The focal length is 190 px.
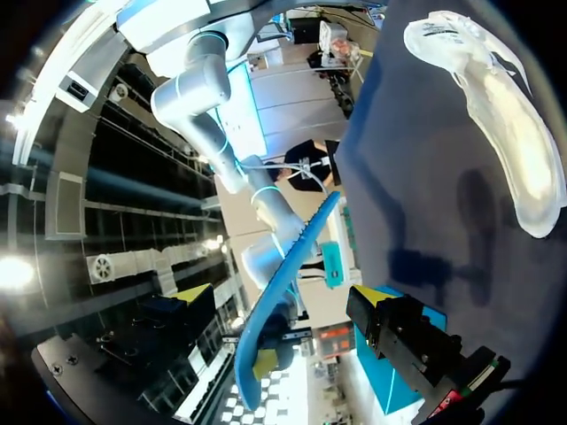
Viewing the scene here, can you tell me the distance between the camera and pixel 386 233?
0.548 metres

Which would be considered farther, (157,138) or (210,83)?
(157,138)

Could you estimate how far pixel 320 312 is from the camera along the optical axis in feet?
7.706

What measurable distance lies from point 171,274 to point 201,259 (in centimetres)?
157.7

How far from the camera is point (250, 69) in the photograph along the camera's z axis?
2.354 m

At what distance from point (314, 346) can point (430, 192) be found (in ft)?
14.416

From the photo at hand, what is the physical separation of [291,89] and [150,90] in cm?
459.3

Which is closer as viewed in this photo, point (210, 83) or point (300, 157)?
point (210, 83)

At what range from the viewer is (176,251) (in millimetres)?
4989

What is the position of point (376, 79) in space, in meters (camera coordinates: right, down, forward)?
(0.248, -0.359, 0.342)

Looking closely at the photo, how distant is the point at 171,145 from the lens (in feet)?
16.659

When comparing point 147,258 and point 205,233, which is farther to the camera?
point 205,233

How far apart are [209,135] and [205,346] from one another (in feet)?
21.441

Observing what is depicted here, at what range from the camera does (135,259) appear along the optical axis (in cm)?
352.7

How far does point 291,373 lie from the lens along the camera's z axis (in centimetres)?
497.2

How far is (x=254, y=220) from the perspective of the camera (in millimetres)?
2228

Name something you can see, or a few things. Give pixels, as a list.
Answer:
- insole [284, 283]

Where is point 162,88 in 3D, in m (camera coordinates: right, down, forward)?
(-0.266, -0.288, 0.279)
